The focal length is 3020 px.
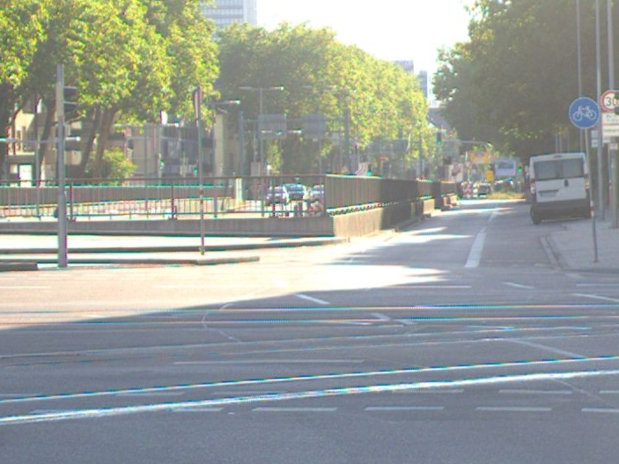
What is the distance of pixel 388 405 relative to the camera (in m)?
19.6

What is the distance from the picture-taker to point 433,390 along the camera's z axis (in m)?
20.6

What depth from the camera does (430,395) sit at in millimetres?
20365

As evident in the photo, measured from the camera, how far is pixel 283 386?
2156 cm

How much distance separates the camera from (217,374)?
74.4 ft

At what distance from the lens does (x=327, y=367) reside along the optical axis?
77.3 ft
